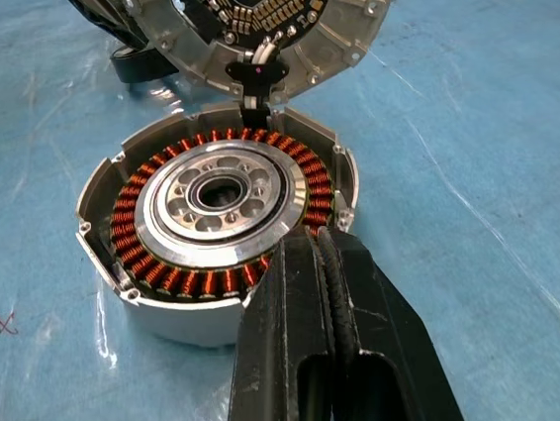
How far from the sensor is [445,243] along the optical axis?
0.486 ft

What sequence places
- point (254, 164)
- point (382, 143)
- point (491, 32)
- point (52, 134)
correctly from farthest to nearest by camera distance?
point (491, 32)
point (52, 134)
point (382, 143)
point (254, 164)

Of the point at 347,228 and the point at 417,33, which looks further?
the point at 417,33

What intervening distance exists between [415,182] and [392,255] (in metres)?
0.04

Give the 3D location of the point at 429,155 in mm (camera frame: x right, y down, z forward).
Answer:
(69, -25, 180)

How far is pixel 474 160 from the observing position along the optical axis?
0.576 feet

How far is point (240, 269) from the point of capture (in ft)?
0.38

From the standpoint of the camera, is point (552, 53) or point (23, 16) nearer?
point (552, 53)

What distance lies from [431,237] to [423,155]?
0.05 meters

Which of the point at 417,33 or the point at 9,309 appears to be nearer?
the point at 9,309

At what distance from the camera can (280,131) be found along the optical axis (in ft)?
0.52

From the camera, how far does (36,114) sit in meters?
0.23

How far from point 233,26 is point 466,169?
115 mm

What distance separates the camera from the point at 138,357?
127 millimetres

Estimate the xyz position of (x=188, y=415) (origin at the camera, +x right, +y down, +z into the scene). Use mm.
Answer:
(-27, 60, 115)

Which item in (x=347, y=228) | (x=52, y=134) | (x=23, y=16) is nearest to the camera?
(x=347, y=228)

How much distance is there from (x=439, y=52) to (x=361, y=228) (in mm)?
149

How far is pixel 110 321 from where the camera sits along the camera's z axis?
13.6 centimetres

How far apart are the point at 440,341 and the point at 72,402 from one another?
0.379 feet

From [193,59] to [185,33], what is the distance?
0.01 meters

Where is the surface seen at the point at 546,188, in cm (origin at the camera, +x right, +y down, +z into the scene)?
(10.9, -0.9, 16.2)

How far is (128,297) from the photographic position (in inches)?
4.24

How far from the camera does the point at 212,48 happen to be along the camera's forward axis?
5.68 inches
